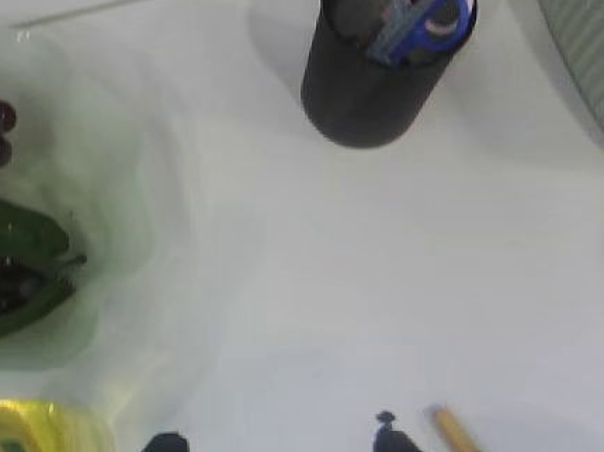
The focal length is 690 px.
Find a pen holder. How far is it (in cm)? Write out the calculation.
Position in the image: (361, 101)
Edges: (308, 61), (438, 79)
Apparent span = sqrt((438 - 308)^2 + (79 - 61)^2) = 131 px
Real span ≈ 7.8 cm
Depth = focal length * real span / apparent span = 690 * 7.8 / 131 = 41.1 cm
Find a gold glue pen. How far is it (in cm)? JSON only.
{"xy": [450, 427], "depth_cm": 41.8}
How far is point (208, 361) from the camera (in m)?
0.42
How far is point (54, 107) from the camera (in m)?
0.41
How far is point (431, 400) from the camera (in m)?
0.43
